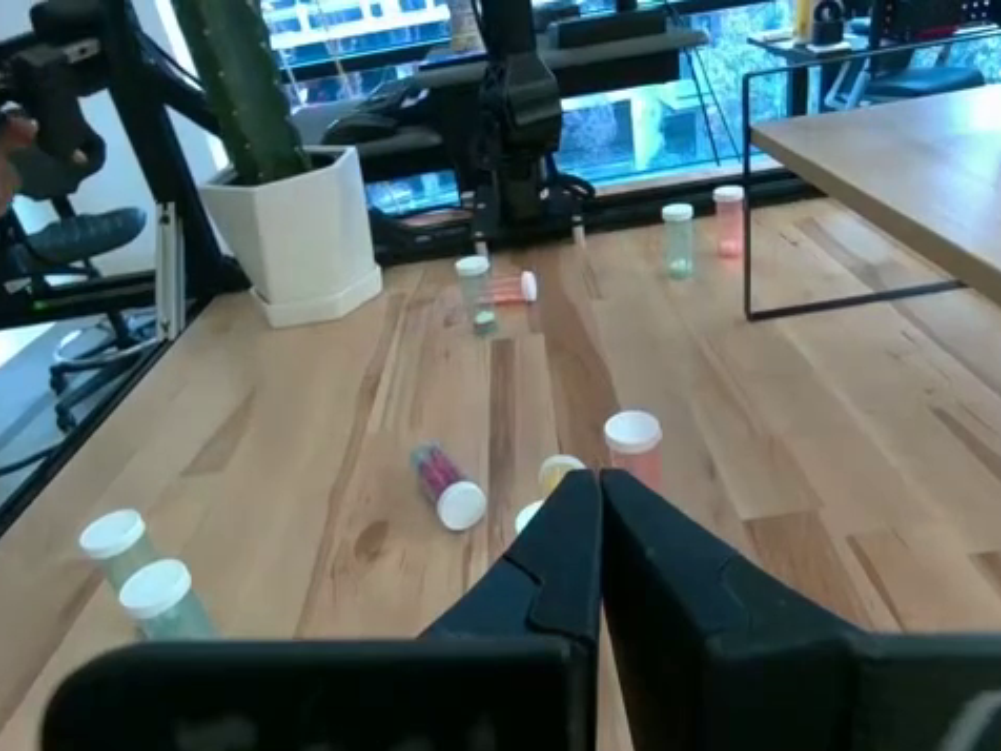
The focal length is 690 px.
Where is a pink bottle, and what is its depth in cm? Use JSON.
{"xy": [726, 192], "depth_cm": 63.1}
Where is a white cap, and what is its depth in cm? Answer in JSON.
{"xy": [114, 533], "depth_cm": 31.2}
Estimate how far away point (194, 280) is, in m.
0.738
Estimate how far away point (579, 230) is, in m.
0.738
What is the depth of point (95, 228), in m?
2.352
